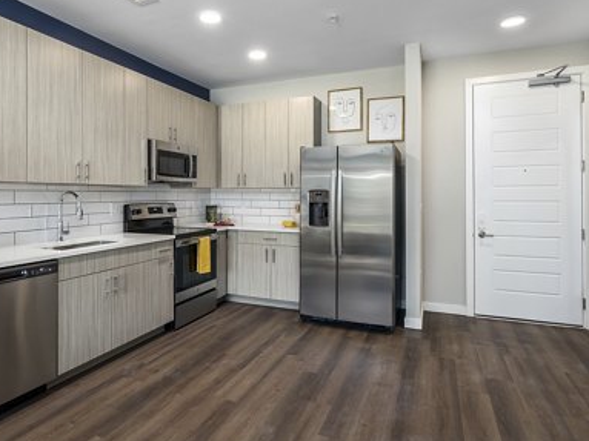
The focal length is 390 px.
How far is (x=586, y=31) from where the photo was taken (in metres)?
3.56

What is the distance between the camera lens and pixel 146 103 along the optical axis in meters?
3.62

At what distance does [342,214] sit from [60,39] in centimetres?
291

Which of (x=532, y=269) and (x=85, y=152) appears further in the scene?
(x=532, y=269)

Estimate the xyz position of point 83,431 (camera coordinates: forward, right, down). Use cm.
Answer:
(211, -116, 115)

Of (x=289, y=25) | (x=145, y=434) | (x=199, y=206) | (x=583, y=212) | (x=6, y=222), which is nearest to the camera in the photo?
(x=145, y=434)

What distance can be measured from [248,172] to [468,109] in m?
2.48

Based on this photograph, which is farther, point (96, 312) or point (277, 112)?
point (277, 112)

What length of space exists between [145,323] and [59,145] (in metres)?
1.58

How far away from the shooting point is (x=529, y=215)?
4.03 meters

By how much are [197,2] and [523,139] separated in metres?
3.31

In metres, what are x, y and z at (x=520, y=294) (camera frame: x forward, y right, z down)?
(4.13, 2.23, 0.72)

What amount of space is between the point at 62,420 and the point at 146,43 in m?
3.14

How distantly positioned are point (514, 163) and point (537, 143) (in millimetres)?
267

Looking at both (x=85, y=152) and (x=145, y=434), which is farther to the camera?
(x=85, y=152)

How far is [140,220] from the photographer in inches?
154

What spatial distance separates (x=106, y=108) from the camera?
10.4 feet

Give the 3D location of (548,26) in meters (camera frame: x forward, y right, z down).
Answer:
(3.44, 2.15, -1.66)

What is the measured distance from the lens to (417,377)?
115 inches

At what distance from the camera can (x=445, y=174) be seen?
429cm

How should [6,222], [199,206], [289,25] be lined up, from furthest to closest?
[199,206] > [289,25] > [6,222]

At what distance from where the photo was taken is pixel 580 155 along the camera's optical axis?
3.86 metres

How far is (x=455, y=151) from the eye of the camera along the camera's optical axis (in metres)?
4.24
